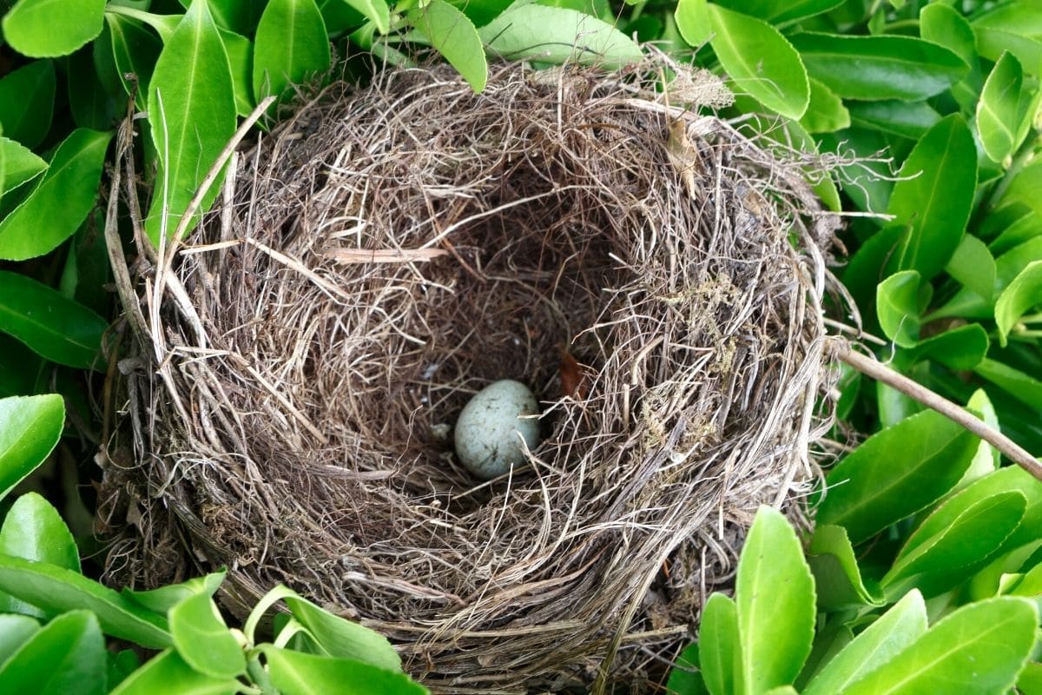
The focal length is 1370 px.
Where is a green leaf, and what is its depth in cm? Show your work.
Position in the image: (879, 66)
Opposite edges: (799, 53), (964, 74)
Span in pixels = √((964 - 799)² + (74 - 53)²) = 166 px
True span ≈ 4.6 cm
Depth = focal length × true span / span in pixels = 1370 × 4.6 / 166 = 38.0 cm
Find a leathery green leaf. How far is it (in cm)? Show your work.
Position in the image: (934, 197)
Opposite edges: (918, 270), (953, 114)
Span in pixels = √((953 - 918)² + (270 - 114)²) = 160 px
True span ≈ 4.4 cm
Depth = focal length × true span / span in pixels = 1370 × 4.4 / 160 = 37.7 cm
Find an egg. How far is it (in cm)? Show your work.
Position in the image: (496, 428)
Opposite edges: (472, 472), (522, 383)
Span in pixels = √((522 - 472)² + (472 - 383)²) = 102 px
True span ≈ 3.0 cm
Depth = focal length × true span / span in pixels = 1370 × 3.0 / 102 = 40.3 cm
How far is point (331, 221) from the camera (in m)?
0.368
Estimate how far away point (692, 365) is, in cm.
35.3
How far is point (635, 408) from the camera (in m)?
0.357
